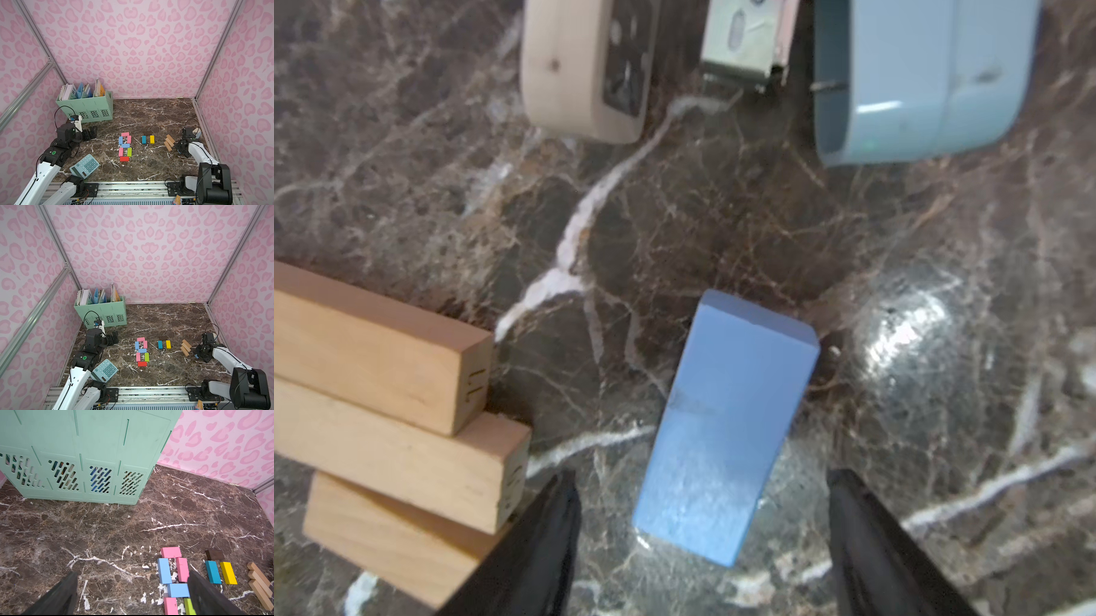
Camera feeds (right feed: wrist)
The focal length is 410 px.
Operator: How far left/right must the TCP travel to sit in line with the loose light blue block seen at 728,426, in mm? Positive means right.
Robot: 6
Operator: How far left/right, up/down and in/out from the fingertips is the stapler seen at 930,25, in mm? Count right and down and forward as positive.
Robot: 32, -90, 5
Operator: how far do I still have to push forward to be even with the loose light blue block seen at 728,426
Report lengths in mm.
Robot: 8
